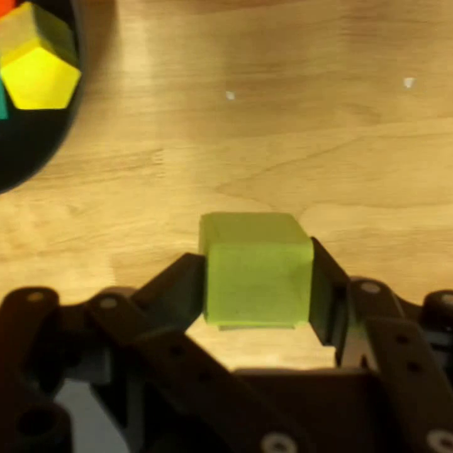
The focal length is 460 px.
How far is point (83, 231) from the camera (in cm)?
34.9
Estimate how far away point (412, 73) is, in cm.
27.5
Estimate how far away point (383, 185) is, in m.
0.32
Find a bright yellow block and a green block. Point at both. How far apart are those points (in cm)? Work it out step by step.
Bright yellow block: pixel (35, 44), depth ≈ 22.1 cm
Green block: pixel (256, 246), depth ≈ 13.9 cm
Offset across the image ≈ 13.0 cm
Depth offset = 22.1 − 13.9 = 8.2 cm
Total distance = √(offset across the image² + depth offset²) = √(13.0² + 8.2²) = 15.4 cm
